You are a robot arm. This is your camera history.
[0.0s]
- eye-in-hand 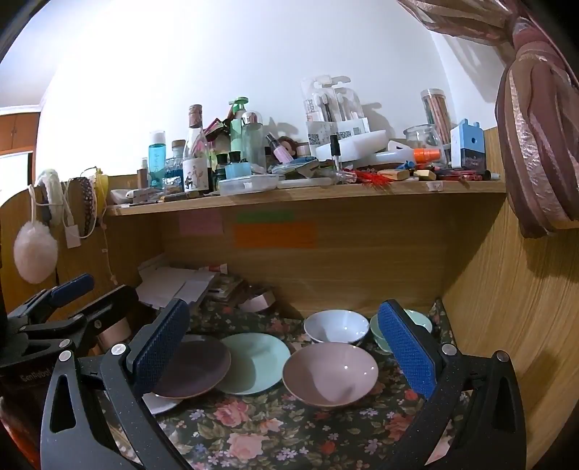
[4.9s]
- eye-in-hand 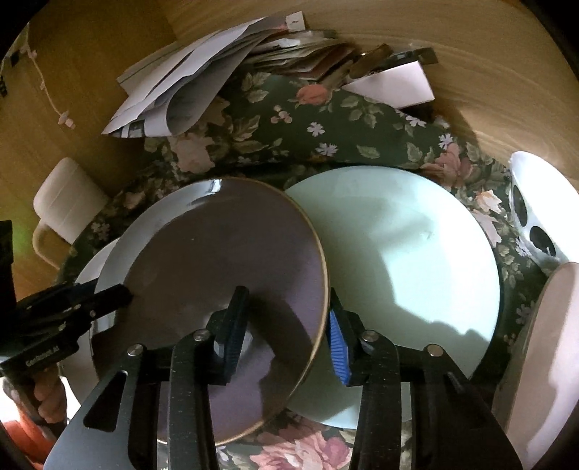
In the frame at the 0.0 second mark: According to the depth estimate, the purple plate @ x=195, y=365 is 38.8 centimeters from the camera.
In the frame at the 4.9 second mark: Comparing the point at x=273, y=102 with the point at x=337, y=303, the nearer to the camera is the point at x=337, y=303.
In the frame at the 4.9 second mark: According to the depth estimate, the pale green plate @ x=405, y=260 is 13.5 centimeters from the camera.
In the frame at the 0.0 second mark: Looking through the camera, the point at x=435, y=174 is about 23.1 centimeters away.
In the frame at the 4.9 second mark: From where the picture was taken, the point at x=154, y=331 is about 13.7 centimeters away.
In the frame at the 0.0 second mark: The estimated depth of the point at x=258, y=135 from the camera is 37.8 centimeters.
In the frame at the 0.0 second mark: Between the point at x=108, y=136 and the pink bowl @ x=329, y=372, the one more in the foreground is the pink bowl @ x=329, y=372.
